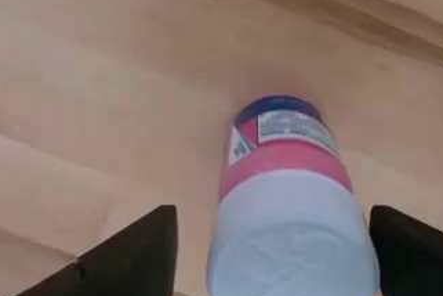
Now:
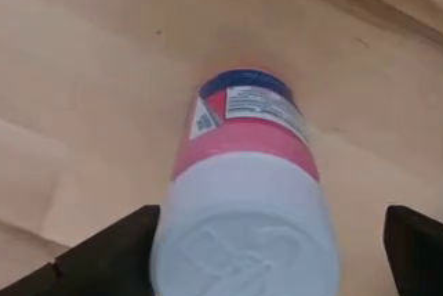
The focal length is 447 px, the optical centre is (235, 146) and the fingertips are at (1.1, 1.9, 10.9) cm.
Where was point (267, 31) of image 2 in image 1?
[295, 62]
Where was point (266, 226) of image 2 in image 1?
[307, 234]
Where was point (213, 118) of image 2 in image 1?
[247, 144]
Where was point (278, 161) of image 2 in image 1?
[312, 175]
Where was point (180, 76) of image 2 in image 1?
[217, 107]
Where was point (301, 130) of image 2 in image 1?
[331, 146]
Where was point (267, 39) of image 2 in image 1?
[295, 69]
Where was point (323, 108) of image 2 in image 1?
[353, 130]
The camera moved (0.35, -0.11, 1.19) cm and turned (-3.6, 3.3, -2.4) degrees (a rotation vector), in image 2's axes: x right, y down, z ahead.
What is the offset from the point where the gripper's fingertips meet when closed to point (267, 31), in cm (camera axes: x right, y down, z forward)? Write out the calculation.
Match in image 1: (295, 62)
Lens distortion: small
Corrected for the turn = (295, 62) rotated by (3.6, -3.3, 2.4) degrees = (274, 35)
Disparity in x = 274 − 267 = 7 px, too small to triangulate
Depth by eye ≈ 14.1 cm
Right of the camera = (x − centre x) × depth / focal length = (267 − 235) × 14.1 / 447 = 1.0 cm
Down from the camera = (y − centre y) × depth / focal length = (31 − 146) × 14.1 / 447 = -3.6 cm
Offset = (right, down, depth) − fingertips = (1.0, -3.6, 14.1) − (1.1, 1.9, 10.9) = (-0.1, -5.5, 3.2) cm
Between the fingers? no
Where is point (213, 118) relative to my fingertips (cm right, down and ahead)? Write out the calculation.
Match in image 1: (247, 144)
Lens distortion: small
Corrected for the turn = (247, 144) rotated by (3.6, -3.3, 2.4) degrees = (222, 116)
Disparity in x = 222 − 213 = 9 px, too small to triangulate
Depth by eye ≈ 11.0 cm
Right of the camera = (x − centre x) × depth / focal length = (213 − 235) × 11.0 / 447 = -0.5 cm
Down from the camera = (y − centre y) × depth / focal length = (118 − 146) × 11.0 / 447 = -0.7 cm
Offset = (right, down, depth) − fingertips = (-0.5, -0.7, 11.0) − (1.1, 1.9, 10.9) = (-1.6, -2.6, 0.1) cm
Between the fingers? no
